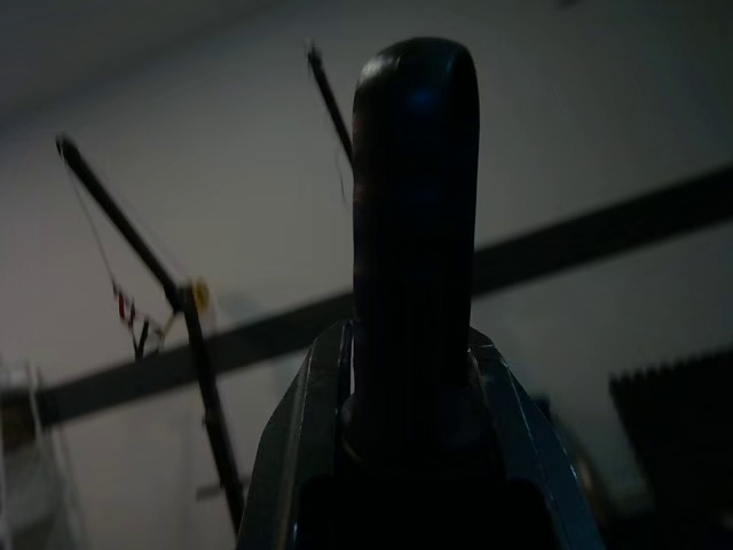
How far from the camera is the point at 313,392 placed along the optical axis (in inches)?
2.90

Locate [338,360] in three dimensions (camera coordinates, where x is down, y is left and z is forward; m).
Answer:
(0.015, 0.006, 0.080)

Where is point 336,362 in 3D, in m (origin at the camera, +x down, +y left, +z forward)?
(0.015, 0.006, 0.080)

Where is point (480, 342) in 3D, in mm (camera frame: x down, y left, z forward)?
(12, -20, 86)

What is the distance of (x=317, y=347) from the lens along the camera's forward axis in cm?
8.3

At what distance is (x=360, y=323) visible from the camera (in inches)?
2.60

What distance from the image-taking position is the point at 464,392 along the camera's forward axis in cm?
7.1

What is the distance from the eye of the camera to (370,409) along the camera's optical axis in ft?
0.220

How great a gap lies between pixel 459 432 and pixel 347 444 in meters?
0.017

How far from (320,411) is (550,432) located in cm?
3.5

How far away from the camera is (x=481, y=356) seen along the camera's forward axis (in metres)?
0.080

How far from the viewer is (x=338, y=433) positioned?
0.069 meters

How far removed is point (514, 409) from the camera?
0.071m

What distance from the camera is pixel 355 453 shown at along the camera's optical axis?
0.067 m
